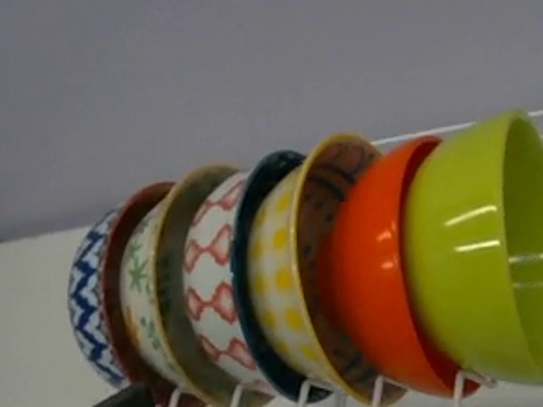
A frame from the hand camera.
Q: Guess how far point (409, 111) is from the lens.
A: 28.2 inches.
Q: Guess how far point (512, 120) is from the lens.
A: 10.7 inches.
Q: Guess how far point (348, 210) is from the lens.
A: 11.5 inches.
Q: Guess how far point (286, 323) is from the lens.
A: 11.3 inches.
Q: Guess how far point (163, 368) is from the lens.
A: 13.1 inches.
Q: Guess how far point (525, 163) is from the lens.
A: 12.2 inches.
